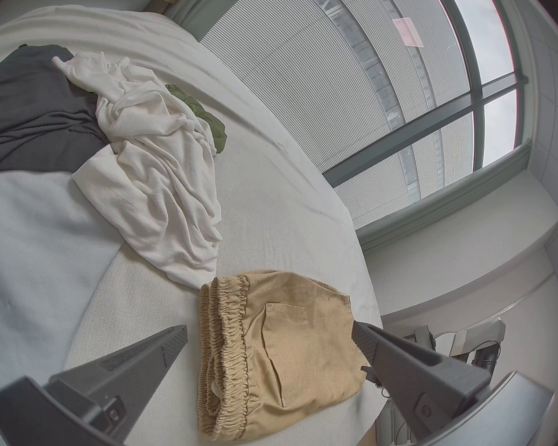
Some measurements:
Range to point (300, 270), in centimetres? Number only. 36.5
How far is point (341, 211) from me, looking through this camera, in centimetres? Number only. 118.7
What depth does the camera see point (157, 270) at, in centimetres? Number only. 14.5
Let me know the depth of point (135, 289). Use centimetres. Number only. 12.0
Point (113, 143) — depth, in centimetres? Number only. 12.5
